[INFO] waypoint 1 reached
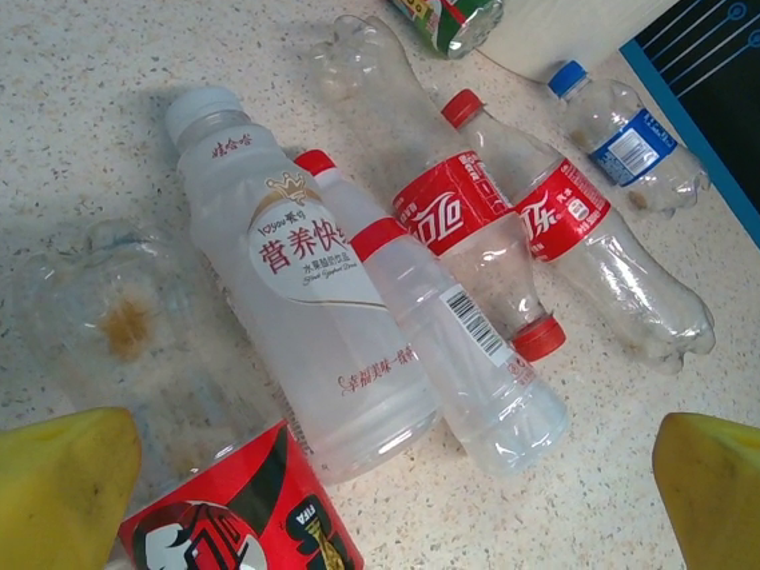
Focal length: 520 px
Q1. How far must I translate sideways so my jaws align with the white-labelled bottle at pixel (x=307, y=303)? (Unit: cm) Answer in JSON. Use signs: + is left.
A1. {"left_cm": 3.7}

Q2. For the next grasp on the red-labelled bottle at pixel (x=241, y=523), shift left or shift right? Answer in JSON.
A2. {"answer": "left"}

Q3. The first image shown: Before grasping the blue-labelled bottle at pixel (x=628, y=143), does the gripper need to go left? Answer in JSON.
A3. {"answer": false}

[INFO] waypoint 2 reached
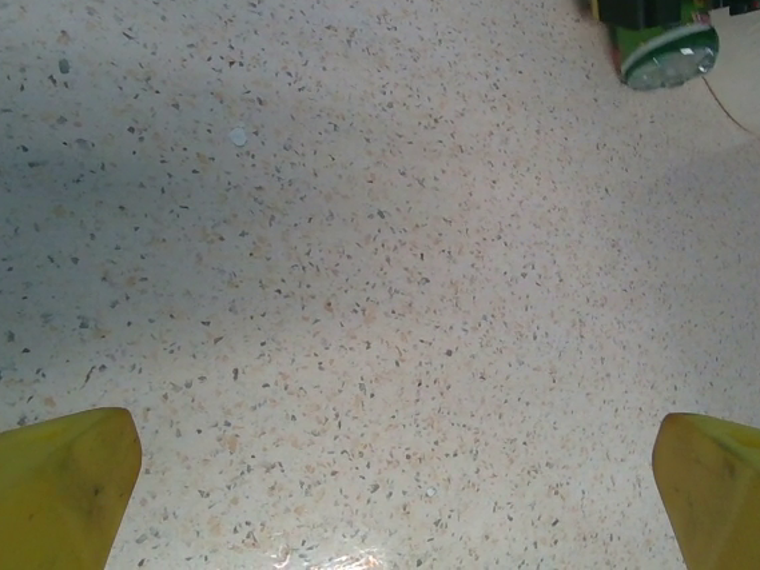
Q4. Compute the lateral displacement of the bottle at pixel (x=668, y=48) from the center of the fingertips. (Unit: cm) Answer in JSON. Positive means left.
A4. {"left_cm": -18.7}

